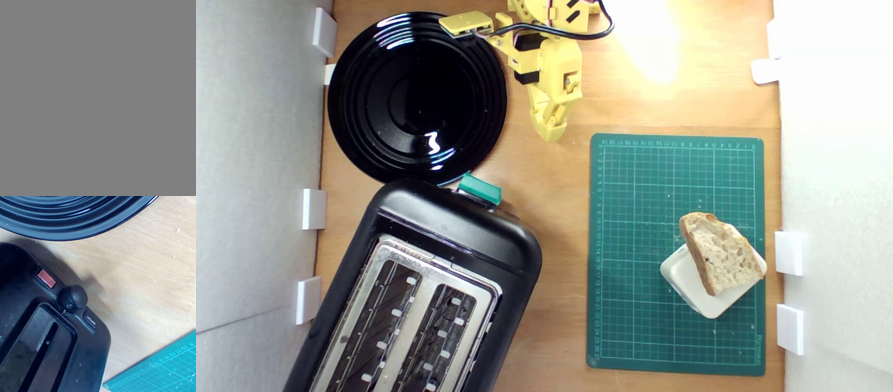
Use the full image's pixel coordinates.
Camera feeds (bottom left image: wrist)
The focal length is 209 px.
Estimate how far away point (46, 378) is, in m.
0.235
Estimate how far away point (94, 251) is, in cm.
30.2
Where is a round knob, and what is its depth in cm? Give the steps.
Location: (72, 298)
Opposite edges: (65, 287), (78, 309)
Apparent size = sqrt((78 - 65)**2 + (309 - 287)**2) = 26 px
True size ~ 3.6 cm
Distance = focal length * true size / apparent size = 209 * 3.6 / 26 = 28.9 cm
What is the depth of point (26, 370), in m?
0.223
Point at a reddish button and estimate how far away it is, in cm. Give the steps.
Location: (46, 278)
Opposite edges: (39, 271), (54, 285)
Apparent size = sqrt((54 - 39)**2 + (285 - 271)**2) = 21 px
True size ~ 2.7 cm
Distance = focal length * true size / apparent size = 209 * 2.7 / 21 = 26.9 cm
